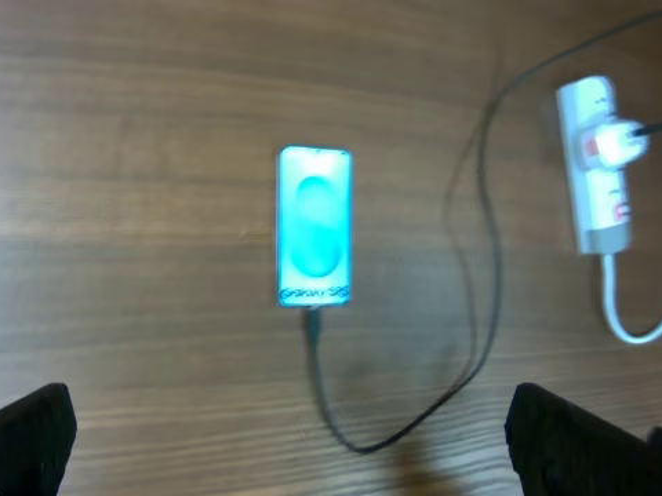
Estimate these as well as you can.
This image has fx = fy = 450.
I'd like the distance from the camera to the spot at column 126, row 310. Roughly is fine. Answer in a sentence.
Relative to the camera, the spot at column 126, row 310 sits at a depth of 354 millimeters.

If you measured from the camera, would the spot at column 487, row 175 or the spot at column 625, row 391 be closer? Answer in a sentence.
Between the spot at column 487, row 175 and the spot at column 625, row 391, the one that comes first in depth is the spot at column 487, row 175.

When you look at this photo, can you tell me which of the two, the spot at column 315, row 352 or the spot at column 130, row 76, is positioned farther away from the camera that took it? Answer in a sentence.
Between the spot at column 315, row 352 and the spot at column 130, row 76, the greater distance from the camera belongs to the spot at column 315, row 352.

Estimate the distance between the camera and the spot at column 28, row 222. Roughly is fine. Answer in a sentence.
The estimated depth of the spot at column 28, row 222 from the camera is 327 millimeters.

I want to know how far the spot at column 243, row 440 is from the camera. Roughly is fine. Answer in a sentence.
The camera is separated from the spot at column 243, row 440 by 392 millimeters.

